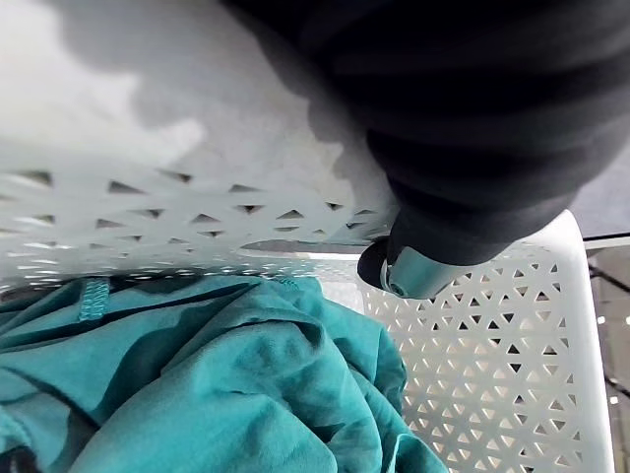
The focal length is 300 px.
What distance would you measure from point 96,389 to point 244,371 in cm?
5.4

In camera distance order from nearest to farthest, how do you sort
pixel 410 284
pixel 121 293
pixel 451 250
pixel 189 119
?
pixel 189 119 < pixel 451 250 < pixel 410 284 < pixel 121 293

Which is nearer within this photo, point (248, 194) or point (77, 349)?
point (248, 194)

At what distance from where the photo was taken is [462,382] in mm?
191

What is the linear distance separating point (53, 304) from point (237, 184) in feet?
0.371

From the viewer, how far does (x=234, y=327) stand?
0.123 meters

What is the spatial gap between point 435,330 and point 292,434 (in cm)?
13.1

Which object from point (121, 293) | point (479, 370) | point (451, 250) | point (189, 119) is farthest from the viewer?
point (479, 370)

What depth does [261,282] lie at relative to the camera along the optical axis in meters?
0.147

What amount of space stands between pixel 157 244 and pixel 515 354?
0.191 meters

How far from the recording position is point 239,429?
0.109 metres

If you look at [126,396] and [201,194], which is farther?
[126,396]

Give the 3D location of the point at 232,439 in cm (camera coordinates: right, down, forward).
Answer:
(-3.2, 6.9, 10.8)

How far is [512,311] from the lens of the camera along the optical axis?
174 mm

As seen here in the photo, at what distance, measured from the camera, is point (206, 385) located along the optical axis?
0.107m

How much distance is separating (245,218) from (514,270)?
16.8cm

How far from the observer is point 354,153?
0.062 meters

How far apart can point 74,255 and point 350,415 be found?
0.417 feet

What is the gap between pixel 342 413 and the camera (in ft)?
0.451

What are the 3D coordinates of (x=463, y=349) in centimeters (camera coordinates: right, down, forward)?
(9.1, 6.5, 19.2)

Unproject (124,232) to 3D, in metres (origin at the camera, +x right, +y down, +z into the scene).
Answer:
(-0.050, -0.004, 0.076)

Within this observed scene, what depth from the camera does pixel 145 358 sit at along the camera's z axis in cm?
12.1

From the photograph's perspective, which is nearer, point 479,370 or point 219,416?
point 219,416
